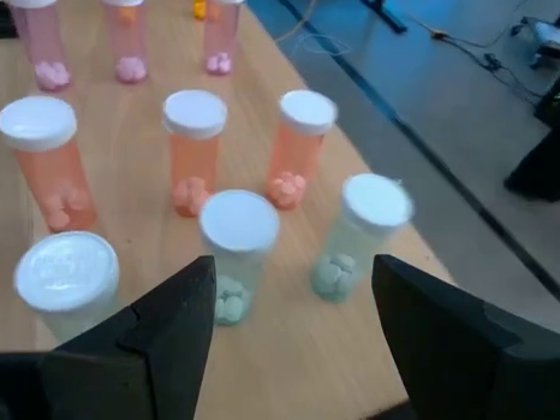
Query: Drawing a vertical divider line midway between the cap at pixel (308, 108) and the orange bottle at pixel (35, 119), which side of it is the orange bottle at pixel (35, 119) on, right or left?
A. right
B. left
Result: B. left
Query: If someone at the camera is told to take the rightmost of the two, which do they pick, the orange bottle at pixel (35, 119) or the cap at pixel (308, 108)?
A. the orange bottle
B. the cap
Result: B. the cap
